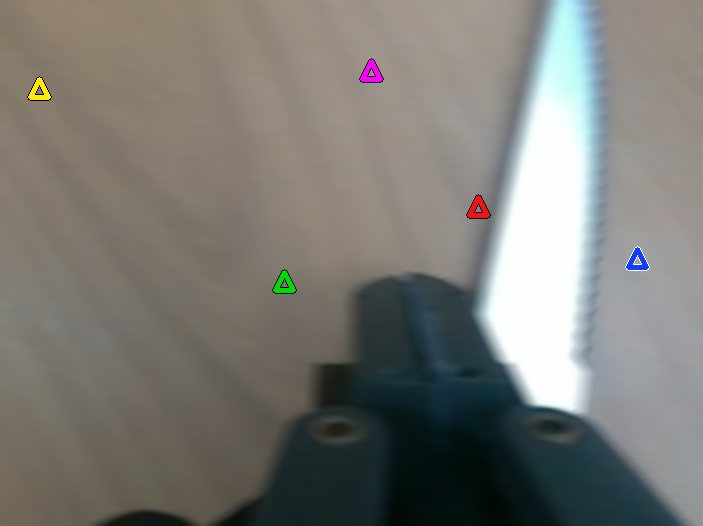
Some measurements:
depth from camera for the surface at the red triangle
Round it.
0.11 metres
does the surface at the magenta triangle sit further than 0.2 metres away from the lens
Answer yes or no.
no
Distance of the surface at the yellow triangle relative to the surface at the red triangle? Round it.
0.09 metres
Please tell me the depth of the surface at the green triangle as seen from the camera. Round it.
0.12 metres
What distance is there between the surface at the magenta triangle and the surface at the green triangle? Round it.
0.04 metres
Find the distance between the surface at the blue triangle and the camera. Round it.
0.11 metres
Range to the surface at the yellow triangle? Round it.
0.13 metres
